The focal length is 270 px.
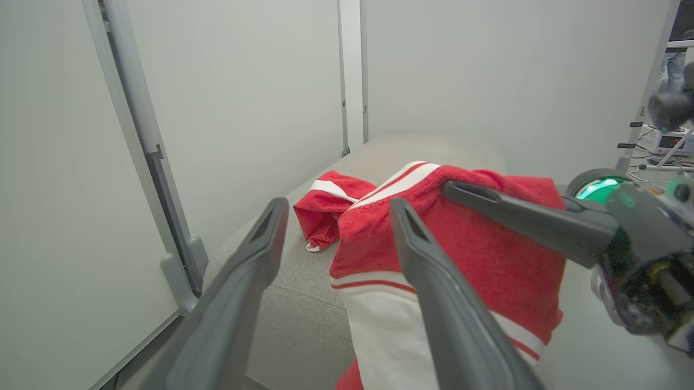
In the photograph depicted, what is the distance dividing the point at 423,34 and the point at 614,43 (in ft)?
2.33

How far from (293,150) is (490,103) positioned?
35.42 inches

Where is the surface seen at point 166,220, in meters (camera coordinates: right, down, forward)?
(-0.448, 0.085, 0.649)

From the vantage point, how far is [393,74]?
4.319ft

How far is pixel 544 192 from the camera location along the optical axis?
143 millimetres

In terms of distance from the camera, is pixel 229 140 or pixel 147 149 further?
pixel 229 140

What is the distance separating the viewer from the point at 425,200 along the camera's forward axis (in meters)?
0.17

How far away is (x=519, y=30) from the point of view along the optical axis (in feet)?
3.38

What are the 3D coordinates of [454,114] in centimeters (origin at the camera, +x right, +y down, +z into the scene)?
(51.6, -34.3, 126.1)

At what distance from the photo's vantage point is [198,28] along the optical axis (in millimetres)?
658

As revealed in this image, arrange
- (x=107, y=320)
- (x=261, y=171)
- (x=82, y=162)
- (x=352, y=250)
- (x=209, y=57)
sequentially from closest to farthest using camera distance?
(x=352, y=250) → (x=82, y=162) → (x=107, y=320) → (x=209, y=57) → (x=261, y=171)

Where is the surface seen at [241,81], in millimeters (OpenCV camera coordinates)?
(-324, -324, 812)

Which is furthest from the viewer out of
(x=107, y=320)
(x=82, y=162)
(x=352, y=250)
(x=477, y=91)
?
(x=477, y=91)

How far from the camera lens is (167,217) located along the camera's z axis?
2.171 feet

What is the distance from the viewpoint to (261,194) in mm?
963

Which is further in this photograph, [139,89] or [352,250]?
[139,89]

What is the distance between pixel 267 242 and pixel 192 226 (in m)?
0.76

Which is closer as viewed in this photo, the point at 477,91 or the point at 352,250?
the point at 352,250

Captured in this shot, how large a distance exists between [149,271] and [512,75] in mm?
1437

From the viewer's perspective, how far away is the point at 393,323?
182mm

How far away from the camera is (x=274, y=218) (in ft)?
0.30

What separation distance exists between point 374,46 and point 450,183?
1338 mm

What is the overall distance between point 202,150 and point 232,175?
0.13 meters
